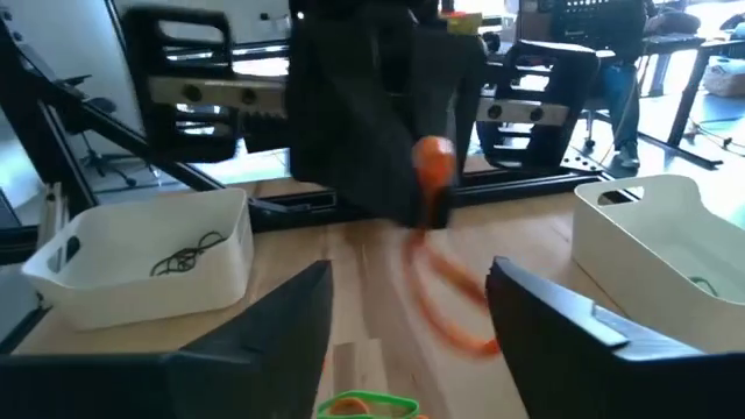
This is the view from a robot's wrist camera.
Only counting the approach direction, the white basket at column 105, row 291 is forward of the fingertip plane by 21 cm.
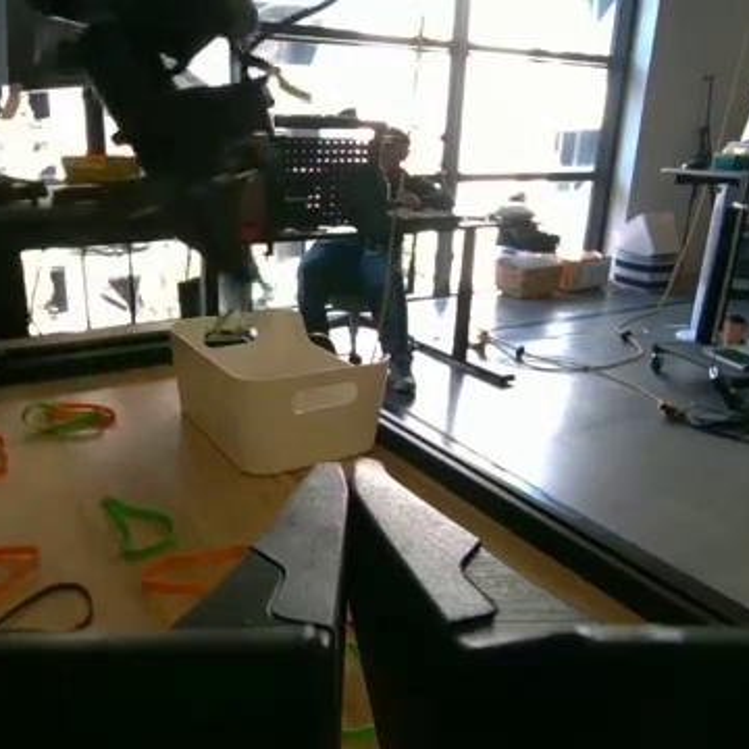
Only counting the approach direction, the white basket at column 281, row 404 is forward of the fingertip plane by 37 cm.
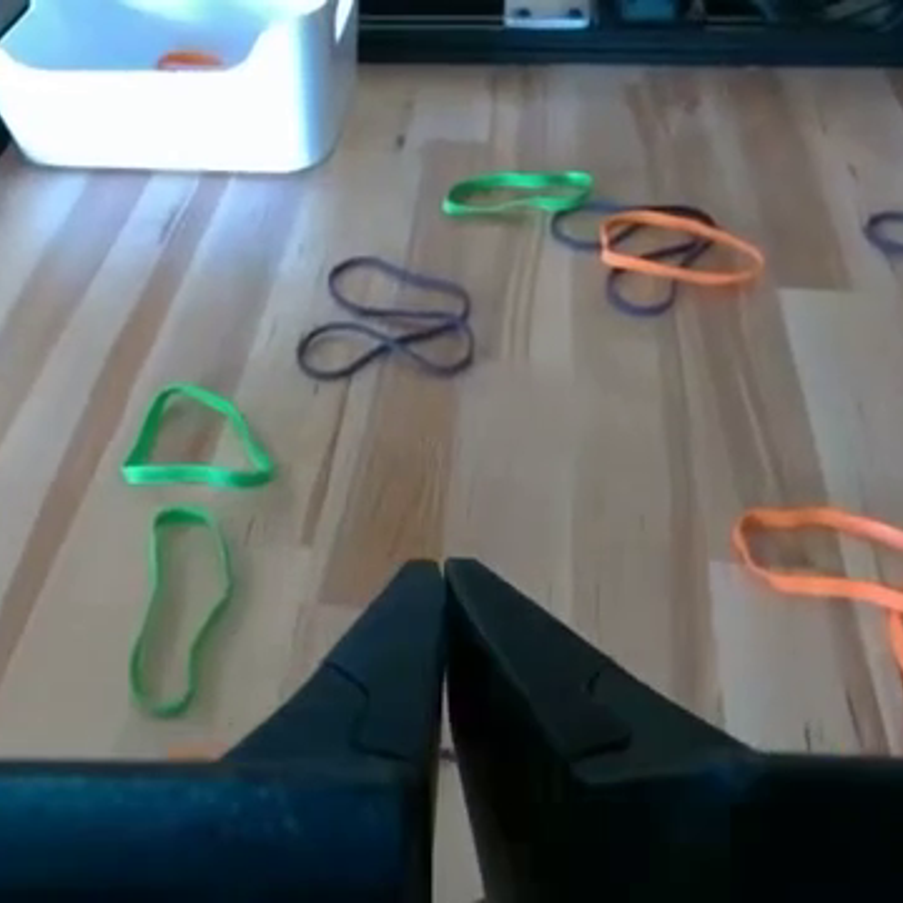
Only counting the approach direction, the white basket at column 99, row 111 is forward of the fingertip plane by 35 cm.
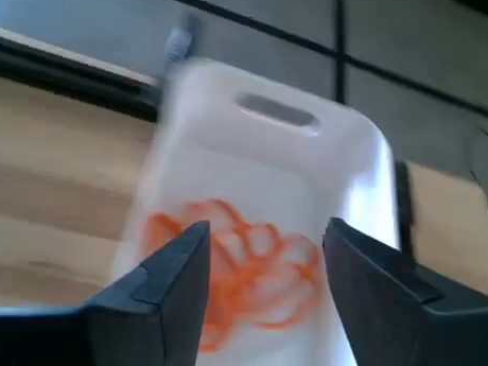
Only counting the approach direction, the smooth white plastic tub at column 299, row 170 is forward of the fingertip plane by 16 cm.
